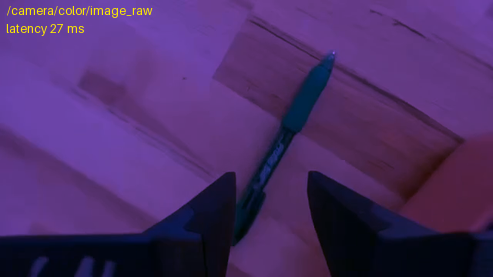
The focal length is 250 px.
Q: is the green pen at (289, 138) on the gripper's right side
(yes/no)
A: yes
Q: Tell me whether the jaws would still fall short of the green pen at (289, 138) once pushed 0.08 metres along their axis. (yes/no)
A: no
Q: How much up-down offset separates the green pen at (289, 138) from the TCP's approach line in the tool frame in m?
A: up by 0.007 metres
